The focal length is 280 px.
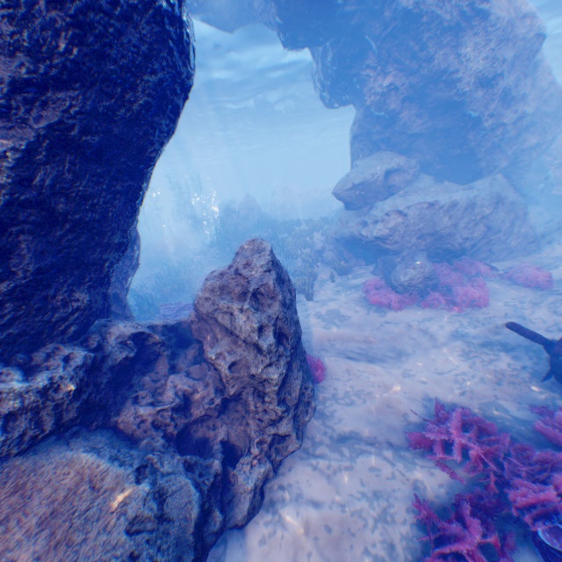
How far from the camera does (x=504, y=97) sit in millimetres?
10820

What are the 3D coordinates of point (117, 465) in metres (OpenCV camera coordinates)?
(-2.17, 2.45, 3.72)

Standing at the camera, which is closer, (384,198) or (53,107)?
(53,107)

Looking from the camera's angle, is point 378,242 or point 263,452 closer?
point 263,452

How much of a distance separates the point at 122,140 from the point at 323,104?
13.3 metres

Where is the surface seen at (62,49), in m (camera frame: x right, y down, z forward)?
(-2.33, -2.47, 3.00)

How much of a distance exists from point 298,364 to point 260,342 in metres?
1.25

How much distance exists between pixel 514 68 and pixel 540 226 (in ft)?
31.2

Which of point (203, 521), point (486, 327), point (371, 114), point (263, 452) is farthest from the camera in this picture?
point (371, 114)

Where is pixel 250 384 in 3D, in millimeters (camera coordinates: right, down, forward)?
(-540, 1840, 5012)

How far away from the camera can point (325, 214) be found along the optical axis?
2956cm

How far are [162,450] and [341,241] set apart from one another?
1178 cm

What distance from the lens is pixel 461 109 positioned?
10.7 meters

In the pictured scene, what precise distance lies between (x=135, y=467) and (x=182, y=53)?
18.7 feet

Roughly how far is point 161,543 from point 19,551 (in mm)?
1558

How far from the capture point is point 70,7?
9.43 ft

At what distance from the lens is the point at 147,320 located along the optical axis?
6070 millimetres

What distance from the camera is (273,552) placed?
13.9 ft

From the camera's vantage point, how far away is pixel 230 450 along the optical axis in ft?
16.9

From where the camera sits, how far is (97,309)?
4.60 metres

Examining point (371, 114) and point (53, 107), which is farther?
point (371, 114)

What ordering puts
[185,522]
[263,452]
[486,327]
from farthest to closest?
[486,327], [263,452], [185,522]

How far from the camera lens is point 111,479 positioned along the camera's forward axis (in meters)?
3.61
